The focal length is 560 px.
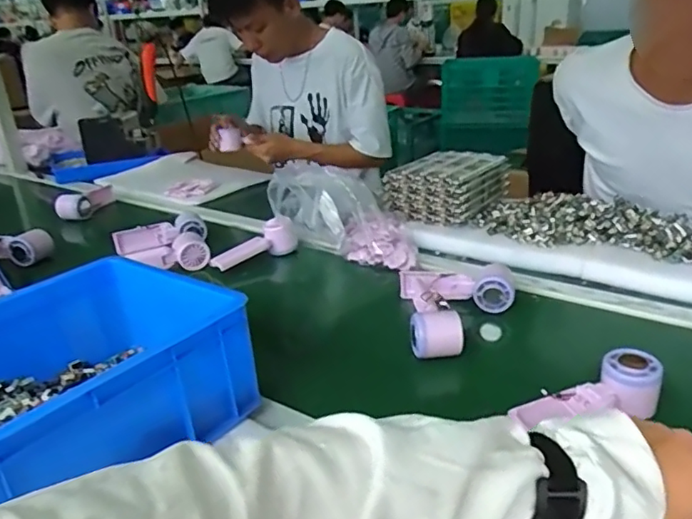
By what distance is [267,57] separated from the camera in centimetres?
136.1

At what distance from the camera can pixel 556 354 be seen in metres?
1.119

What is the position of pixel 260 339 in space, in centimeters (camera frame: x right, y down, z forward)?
(-15.0, 14.1, 99.1)

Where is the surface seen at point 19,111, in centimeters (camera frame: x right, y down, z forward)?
(-145.7, -66.2, 253.0)

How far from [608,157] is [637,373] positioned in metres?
0.551

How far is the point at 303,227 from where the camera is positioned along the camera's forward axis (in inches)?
41.38

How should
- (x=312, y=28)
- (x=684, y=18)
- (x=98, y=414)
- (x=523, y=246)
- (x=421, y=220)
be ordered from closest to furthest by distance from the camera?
(x=98, y=414) < (x=684, y=18) < (x=523, y=246) < (x=421, y=220) < (x=312, y=28)

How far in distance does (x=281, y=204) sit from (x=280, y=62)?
0.527 metres

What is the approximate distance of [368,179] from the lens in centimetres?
162.7

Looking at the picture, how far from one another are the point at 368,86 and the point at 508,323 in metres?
0.685

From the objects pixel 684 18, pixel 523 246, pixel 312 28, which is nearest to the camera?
pixel 684 18

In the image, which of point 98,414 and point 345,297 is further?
point 345,297

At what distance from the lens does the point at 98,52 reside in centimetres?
192.3

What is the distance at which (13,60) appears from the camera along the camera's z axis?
2.312m

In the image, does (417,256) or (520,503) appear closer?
(520,503)

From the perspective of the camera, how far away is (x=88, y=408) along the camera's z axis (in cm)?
43.3

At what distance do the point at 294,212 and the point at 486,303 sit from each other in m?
0.424

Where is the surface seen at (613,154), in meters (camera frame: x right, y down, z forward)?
(0.476, -0.188, 0.980)

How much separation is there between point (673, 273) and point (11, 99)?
2.672 metres

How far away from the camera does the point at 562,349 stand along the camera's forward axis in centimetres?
111.7

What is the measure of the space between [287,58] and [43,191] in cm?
73.0

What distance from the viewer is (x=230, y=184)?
1.359 m

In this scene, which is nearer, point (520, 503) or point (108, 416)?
point (520, 503)
